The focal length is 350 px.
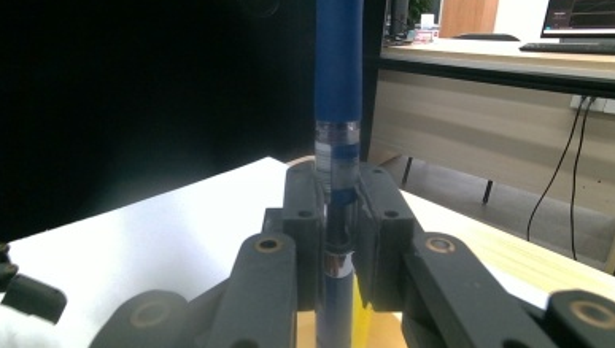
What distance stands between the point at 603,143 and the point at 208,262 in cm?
130.7

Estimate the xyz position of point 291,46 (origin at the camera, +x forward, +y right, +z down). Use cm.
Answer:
(147.7, -6.9, -54.8)

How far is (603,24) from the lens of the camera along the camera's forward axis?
4.067ft

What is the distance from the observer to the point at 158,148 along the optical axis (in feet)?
4.181

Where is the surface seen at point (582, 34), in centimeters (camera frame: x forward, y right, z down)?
(128.6, 102.9, -52.4)

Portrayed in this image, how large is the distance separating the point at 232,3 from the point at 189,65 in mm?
299

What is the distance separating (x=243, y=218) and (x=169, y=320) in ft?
1.263

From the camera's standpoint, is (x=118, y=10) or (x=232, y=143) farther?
(x=232, y=143)

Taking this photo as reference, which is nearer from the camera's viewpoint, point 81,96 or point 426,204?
point 426,204

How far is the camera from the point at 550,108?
116.3cm

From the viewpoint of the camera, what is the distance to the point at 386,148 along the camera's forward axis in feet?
5.552

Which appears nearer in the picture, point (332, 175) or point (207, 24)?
point (332, 175)

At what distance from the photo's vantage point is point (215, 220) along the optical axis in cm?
43.1

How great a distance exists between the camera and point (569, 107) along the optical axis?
3.693 ft

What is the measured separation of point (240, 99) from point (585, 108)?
1.214m

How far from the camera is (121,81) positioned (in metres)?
1.139

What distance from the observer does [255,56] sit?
4.664 feet
